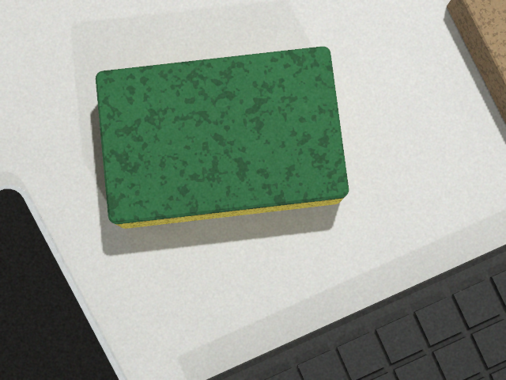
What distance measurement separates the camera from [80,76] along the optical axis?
378 mm

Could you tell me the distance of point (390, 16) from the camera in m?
0.382

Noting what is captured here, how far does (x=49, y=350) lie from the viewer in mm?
353

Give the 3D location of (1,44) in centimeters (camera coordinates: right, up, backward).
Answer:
(-12.2, 7.0, -38.0)

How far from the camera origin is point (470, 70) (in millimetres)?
379

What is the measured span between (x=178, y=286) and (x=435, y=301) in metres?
0.117

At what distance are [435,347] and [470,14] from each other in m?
0.152

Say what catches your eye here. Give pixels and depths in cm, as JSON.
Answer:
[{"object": "sponge", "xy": [220, 137], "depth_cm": 34.4}]

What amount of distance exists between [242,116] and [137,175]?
0.173 feet

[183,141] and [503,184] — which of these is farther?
[503,184]

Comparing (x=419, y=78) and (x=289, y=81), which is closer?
(x=289, y=81)

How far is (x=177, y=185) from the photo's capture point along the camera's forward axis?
1.120ft

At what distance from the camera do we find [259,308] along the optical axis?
1.193 feet

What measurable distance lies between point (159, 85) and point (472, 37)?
5.85 inches

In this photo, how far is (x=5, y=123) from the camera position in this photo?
0.375 metres

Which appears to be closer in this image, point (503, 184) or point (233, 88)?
point (233, 88)

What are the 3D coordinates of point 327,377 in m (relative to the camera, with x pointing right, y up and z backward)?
(0.033, -0.082, -0.343)

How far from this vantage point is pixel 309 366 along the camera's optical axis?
34.3 cm
